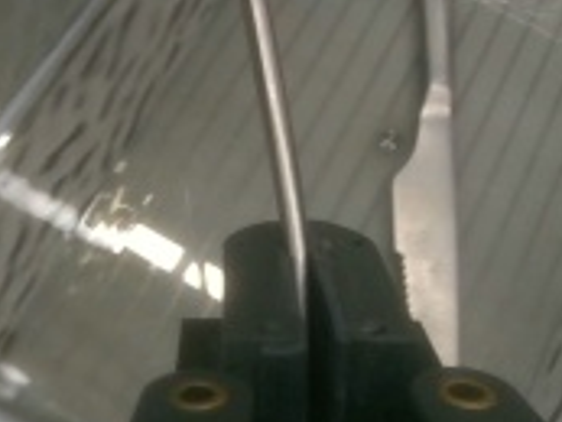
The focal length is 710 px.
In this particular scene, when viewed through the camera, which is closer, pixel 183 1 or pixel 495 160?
pixel 183 1

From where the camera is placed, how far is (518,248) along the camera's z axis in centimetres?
23.9

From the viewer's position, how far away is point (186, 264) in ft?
0.73

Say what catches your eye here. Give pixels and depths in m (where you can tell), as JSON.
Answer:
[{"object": "thin metal utensil", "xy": [268, 50]}, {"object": "metal knife", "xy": [436, 86], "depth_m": 0.252}]

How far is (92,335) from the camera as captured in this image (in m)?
0.21

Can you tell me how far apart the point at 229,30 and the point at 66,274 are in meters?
0.10

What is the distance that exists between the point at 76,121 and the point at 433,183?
121 millimetres

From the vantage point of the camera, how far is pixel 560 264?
24.0cm

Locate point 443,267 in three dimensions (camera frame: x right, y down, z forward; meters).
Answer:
(0.052, 0.018, 0.231)

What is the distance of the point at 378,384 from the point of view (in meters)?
0.08

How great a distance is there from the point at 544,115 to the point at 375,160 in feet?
0.21

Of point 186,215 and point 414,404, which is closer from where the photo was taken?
point 414,404

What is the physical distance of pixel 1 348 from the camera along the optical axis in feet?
0.67

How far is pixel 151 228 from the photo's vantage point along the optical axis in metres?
0.22

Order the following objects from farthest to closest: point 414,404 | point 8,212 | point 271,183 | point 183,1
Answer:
1. point 271,183
2. point 183,1
3. point 8,212
4. point 414,404

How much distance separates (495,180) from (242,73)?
0.09 metres

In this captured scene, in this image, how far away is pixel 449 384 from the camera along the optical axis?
0.239 ft

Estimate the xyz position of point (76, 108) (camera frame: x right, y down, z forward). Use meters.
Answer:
(-0.051, -0.026, 0.174)
